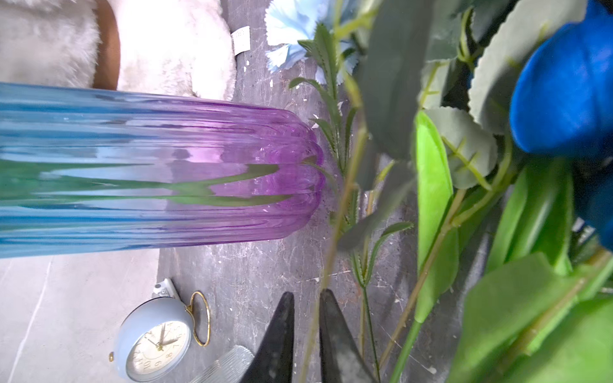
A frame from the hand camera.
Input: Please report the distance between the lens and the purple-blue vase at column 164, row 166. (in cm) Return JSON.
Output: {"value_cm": 10.8}
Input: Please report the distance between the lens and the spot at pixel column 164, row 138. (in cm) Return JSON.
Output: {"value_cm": 10.9}
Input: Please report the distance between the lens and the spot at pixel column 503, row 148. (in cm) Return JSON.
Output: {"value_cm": 8.9}
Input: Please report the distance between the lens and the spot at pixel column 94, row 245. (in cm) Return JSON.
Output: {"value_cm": 9.9}
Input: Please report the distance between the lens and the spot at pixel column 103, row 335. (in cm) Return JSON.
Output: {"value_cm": 46.0}
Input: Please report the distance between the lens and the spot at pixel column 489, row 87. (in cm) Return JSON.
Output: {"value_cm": 8.6}
